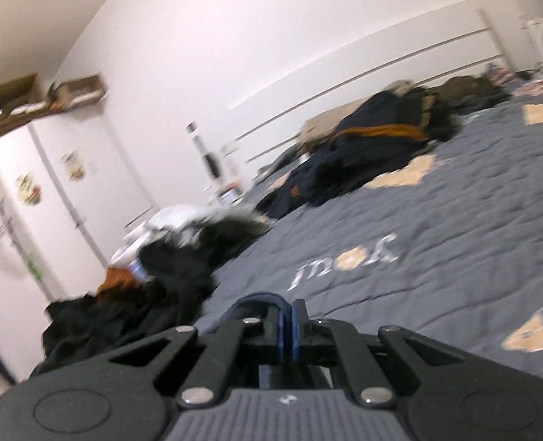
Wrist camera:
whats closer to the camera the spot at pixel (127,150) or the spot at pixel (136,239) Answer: The spot at pixel (136,239) is in front.
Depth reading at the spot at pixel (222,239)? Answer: Roughly 3 feet.
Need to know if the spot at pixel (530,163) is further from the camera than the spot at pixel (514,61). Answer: No
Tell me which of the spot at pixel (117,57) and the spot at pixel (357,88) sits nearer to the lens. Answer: It looks like the spot at pixel (357,88) is nearer.
